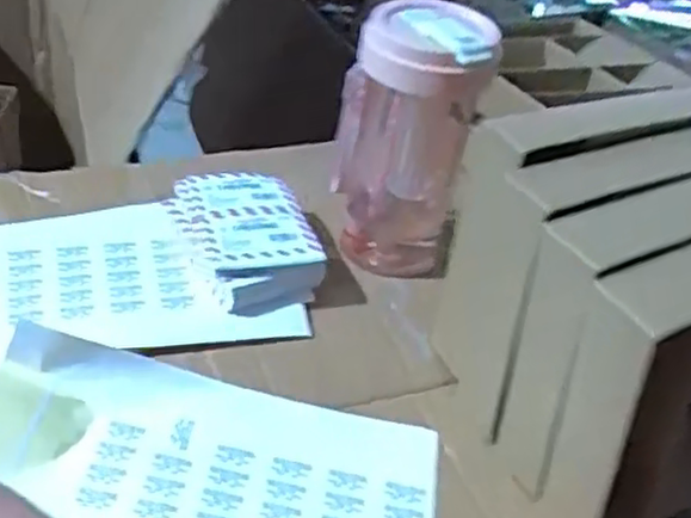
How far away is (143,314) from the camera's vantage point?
1.804 ft

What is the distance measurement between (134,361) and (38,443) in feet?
0.26

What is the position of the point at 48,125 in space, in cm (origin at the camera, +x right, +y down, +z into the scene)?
(-44.2, -19.8, 122.6)

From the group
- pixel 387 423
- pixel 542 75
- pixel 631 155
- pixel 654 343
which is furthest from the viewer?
pixel 542 75

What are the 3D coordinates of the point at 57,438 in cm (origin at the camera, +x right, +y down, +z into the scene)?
(-16.5, 10.3, 46.6)

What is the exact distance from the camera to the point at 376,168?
2.031 feet

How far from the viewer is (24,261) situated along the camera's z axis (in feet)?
1.84

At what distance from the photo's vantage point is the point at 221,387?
51.5 centimetres

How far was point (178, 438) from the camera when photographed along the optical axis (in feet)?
1.58

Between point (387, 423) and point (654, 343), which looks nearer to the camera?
point (654, 343)

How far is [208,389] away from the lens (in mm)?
513

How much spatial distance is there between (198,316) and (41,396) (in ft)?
0.40

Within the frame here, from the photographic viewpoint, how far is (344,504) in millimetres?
464

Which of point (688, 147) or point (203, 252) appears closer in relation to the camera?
point (688, 147)

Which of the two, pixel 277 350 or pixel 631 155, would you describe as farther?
pixel 277 350

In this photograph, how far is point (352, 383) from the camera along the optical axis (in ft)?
1.80

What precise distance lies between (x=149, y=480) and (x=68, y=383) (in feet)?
0.27

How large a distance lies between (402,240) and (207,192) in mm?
148

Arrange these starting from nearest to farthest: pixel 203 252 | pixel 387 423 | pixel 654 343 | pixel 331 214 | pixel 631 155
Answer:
pixel 654 343 < pixel 631 155 < pixel 387 423 < pixel 203 252 < pixel 331 214

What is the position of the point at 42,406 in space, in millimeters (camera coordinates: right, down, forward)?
(-176, 85, 469)

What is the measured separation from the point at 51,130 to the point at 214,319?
0.80 meters

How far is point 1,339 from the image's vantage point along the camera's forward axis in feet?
1.67

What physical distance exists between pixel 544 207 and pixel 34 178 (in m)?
0.44
